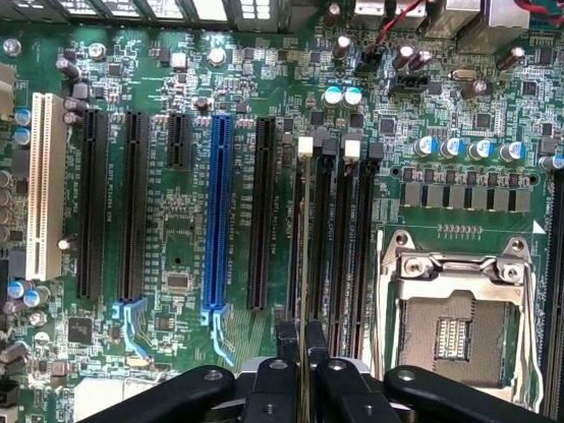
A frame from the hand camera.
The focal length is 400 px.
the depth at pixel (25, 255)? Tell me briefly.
Close to 187 mm.
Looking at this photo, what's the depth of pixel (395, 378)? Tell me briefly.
Maybe 104 mm.
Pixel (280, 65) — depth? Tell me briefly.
Approximately 193 mm.
